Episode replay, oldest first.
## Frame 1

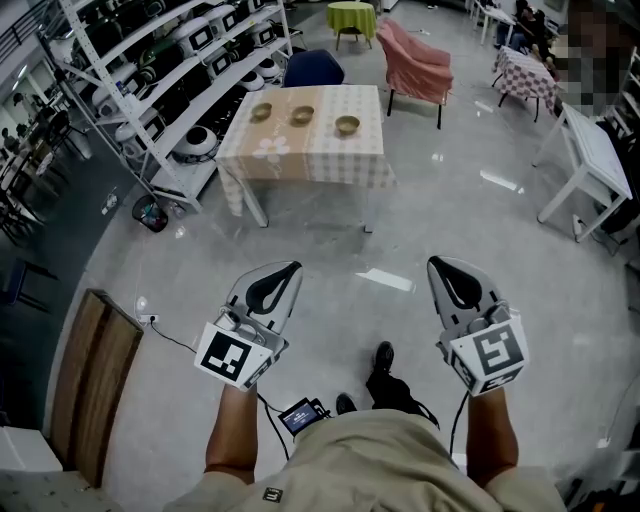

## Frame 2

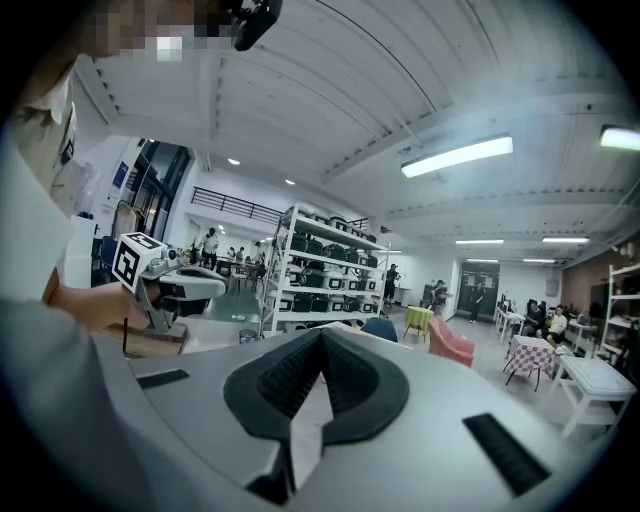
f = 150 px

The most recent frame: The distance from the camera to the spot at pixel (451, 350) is 1.24 metres.
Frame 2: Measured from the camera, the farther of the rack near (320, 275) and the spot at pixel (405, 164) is the rack near (320, 275).
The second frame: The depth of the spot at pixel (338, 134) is 1.54 metres.
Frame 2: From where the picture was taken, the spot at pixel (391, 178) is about 2.20 metres away.
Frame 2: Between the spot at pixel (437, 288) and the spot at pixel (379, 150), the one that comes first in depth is the spot at pixel (379, 150).
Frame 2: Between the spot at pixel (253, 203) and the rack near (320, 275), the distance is 6.66 metres.
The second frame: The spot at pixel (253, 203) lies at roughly 6.96 metres from the camera.
